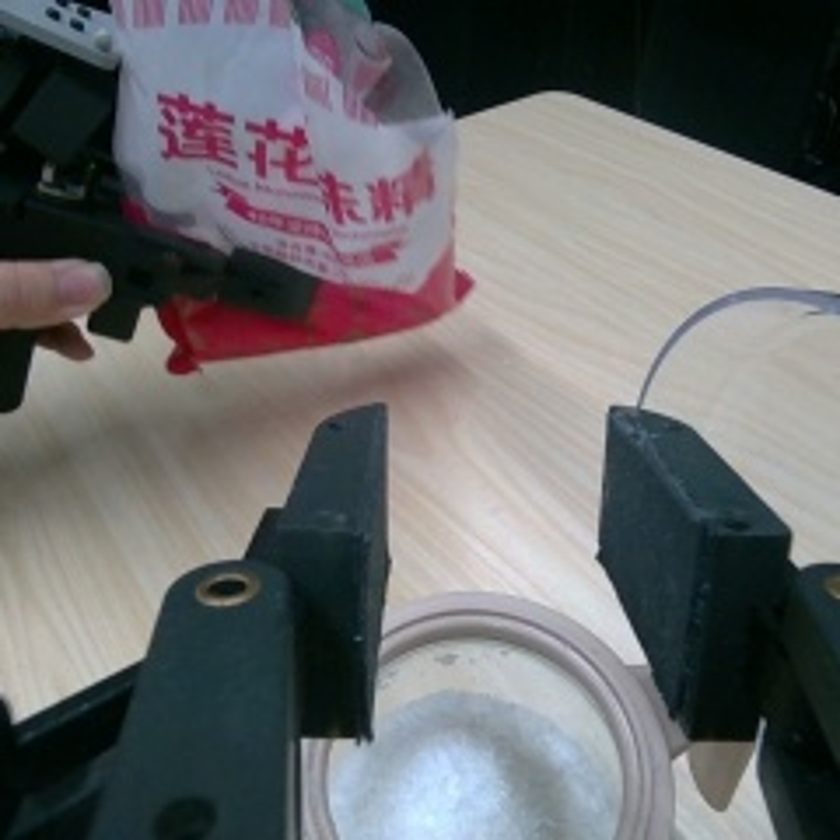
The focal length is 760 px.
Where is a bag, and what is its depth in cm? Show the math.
Position in the image: (281, 120)
Opposite edges: (126, 191), (452, 128)
Apparent size = √((452 − 126)² + (191 − 128)²) = 332 px
True size ≈ 11.9 cm
Depth = focal length × true size / apparent size = 760 × 11.9 / 332 = 27.2 cm
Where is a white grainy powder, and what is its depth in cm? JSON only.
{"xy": [474, 771], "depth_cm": 17.4}
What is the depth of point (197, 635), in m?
0.064
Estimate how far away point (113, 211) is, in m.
0.270
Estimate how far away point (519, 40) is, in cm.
147.5
